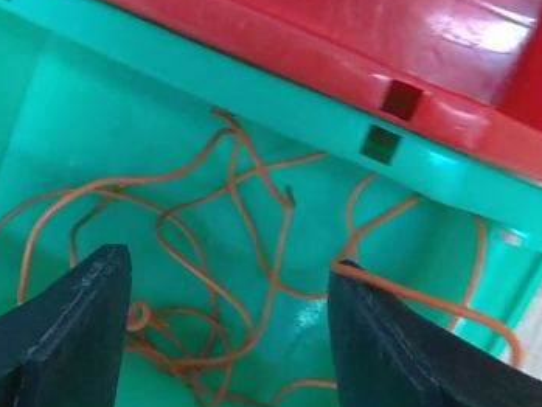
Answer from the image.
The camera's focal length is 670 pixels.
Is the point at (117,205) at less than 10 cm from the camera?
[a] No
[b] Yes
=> a
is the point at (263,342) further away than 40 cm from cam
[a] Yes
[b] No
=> b
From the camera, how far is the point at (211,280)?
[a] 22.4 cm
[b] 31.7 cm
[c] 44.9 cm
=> a
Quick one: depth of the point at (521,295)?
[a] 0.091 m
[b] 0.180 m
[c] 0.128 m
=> b
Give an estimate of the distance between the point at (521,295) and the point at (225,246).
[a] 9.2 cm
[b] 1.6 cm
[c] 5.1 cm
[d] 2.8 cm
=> a
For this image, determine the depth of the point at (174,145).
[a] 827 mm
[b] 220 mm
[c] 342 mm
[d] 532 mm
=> b
